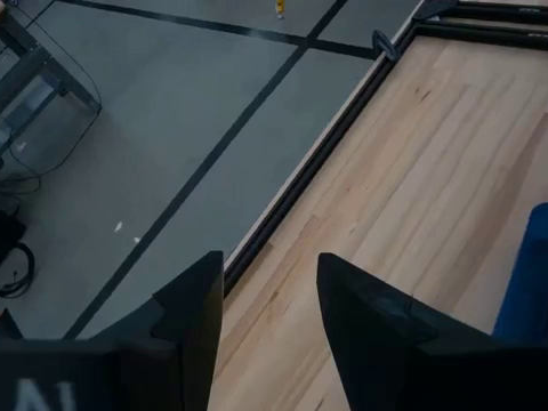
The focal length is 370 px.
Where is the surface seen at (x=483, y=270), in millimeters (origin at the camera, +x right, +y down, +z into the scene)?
(267, 83, 494)

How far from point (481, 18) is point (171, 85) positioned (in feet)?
7.220

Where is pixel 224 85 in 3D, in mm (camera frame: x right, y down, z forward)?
(-321, -769, 2346)

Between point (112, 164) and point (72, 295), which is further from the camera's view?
point (112, 164)

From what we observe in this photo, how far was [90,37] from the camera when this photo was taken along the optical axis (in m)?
3.357

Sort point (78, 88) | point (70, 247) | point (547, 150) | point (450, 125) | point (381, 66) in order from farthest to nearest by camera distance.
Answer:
point (78, 88) → point (70, 247) → point (381, 66) → point (450, 125) → point (547, 150)

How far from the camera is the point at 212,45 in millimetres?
2632

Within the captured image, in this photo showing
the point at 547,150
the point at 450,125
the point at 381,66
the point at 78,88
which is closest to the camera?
the point at 547,150

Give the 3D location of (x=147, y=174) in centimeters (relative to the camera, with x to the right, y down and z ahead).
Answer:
(-75.2, -18.7, 214.4)

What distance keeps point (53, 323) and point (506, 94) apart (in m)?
2.058

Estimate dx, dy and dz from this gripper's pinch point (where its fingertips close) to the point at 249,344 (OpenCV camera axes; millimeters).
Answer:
(-37, 184, 429)

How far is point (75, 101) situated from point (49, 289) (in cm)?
165.2

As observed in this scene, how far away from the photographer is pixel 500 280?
482mm

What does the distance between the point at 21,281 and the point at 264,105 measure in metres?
1.725

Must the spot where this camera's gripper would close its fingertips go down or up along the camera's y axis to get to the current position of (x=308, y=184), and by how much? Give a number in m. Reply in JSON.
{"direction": "up", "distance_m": 0.056}

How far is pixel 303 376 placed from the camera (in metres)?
0.496

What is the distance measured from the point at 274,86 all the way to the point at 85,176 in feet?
4.420

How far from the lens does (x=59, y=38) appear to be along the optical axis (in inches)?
139.32

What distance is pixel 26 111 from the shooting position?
2.697 metres

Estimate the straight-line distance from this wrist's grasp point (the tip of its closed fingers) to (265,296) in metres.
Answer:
0.475

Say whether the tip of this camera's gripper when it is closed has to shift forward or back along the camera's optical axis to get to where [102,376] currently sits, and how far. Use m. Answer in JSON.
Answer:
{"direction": "back", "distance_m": 0.077}

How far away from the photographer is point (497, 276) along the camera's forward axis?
48.5 centimetres

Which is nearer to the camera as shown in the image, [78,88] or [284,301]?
[284,301]

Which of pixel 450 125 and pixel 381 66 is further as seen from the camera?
pixel 381 66

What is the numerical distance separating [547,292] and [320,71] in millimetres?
1895

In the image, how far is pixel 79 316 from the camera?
1.762 m

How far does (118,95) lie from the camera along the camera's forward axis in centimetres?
269.4
